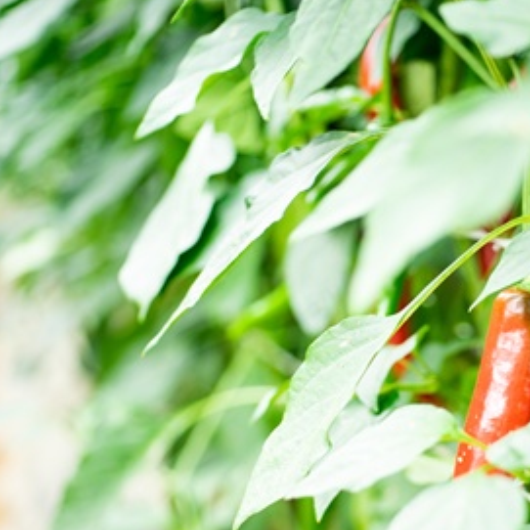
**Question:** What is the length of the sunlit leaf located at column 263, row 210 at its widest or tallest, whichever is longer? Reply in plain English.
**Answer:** Based on the photo, the length of the sunlit leaf located at column 263, row 210 is estimated at 98 millimetres.

